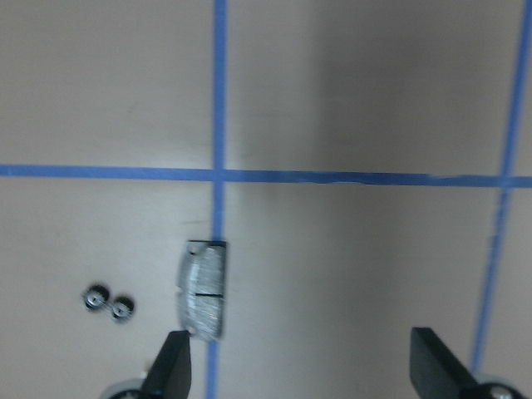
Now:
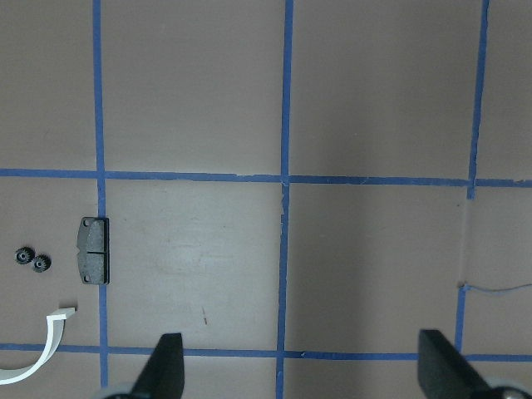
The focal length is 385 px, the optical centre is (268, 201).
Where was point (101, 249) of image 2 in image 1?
[217, 289]
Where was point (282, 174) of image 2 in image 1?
[498, 176]
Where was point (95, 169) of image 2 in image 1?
[209, 166]
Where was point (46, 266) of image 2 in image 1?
[129, 314]
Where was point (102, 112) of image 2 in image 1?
[224, 75]
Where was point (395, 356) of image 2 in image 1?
out of view
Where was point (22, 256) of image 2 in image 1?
[92, 300]
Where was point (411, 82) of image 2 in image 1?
out of view
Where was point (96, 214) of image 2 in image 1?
[208, 236]
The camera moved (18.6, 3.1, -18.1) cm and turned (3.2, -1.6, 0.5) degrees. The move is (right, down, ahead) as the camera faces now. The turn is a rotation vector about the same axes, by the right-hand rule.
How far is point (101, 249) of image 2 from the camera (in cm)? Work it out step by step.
In image 1: (217, 289)
Lens distortion: small
With the camera's turn undone = (217, 289) rotated by (-3.2, 1.6, -0.5) degrees = (228, 312)
Parallax in x = 228 - 101 = 127 px
Pixels from centre = 228 - 268 = -40 px
Depth = (focal length * move right - pixels from centre * move ahead) / parallax = (385 * 18.6 - (-40) * (-18.1)) / 127 = (7161 - 724) / 127 = 6437 / 127 = 50.7 cm
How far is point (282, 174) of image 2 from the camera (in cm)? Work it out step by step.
In image 1: (498, 176)
Lens distortion: small
With the camera's turn undone = (498, 176) rotated by (-3.2, 1.6, -0.5) degrees = (512, 195)
Parallax in x = 512 - 282 = 230 px
Pixels from centre = 512 - 268 = 244 px
Depth = (focal length * move right - pixels from centre * move ahead) / parallax = (385 * 18.6 - 244 * (-18.1)) / 230 = (7161 - (-4416.4)) / 230 = 11577.4 / 230 = 50.3 cm
